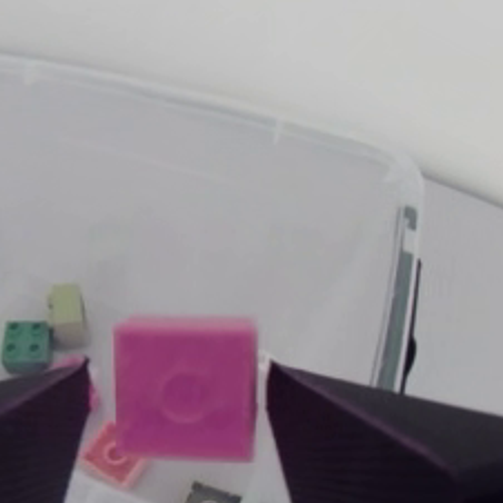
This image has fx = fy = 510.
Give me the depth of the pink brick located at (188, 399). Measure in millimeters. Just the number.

121

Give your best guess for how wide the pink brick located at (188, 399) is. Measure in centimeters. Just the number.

3.5

